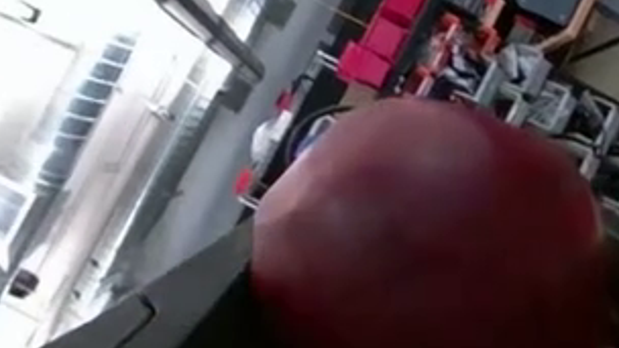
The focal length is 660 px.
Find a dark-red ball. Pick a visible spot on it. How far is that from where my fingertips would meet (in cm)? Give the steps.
Where the fingertips would meet: at (429, 235), depth ≈ 10.9 cm
Dark-red ball: at (428, 271), depth ≈ 7.6 cm
Forward = object depth - fingertip depth = 7.6 - 10.9 = -3.3 cm
Right of the fingertips ≈ -0.3 cm
Down from the fingertips ≈ -0.1 cm
Total distance = sqrt(forward^2 + right^2 + down^2) = sqrt((-3.3)^2 + (-0.3)^2 + (-0.1)^2) = 3.3 cm
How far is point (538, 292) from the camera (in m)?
0.077
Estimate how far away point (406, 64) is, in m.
2.194
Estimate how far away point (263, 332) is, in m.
0.086
